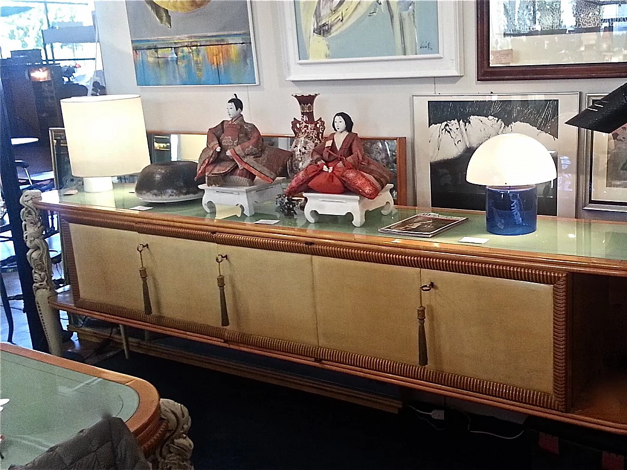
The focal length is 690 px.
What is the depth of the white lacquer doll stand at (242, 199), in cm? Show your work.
Edges: (202, 198), (283, 192)
Physical size ≈ 31.2 cm
Apparent size = √((283 - 202)² + (198 - 192)²) = 81 px
Distance = focal length · physical size / apparent size = 690 · 31.2 / 81 = 265.8 cm
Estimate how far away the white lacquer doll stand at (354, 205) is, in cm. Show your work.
Edges: (303, 212), (394, 203)
Physical size ≈ 31.9 cm
Apparent size = √((394 - 303)² + (212 - 203)²) = 91 px
Distance = focal length · physical size / apparent size = 690 · 31.9 / 91 = 241.9 cm
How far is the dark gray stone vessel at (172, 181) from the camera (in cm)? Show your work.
Edges: (134, 187), (198, 182)
Physical size ≈ 26.3 cm
Apparent size = √((198 - 134)² + (187 - 182)²) = 64 px
Distance = focal length · physical size / apparent size = 690 · 26.3 / 64 = 283.5 cm
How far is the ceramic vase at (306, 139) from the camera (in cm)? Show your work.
Edges: (296, 94), (293, 176)
Physical size ≈ 30.7 cm
Apparent size = √((296 - 293)² + (176 - 94)²) = 82 px
Distance = focal length · physical size / apparent size = 690 · 30.7 / 82 = 258.3 cm
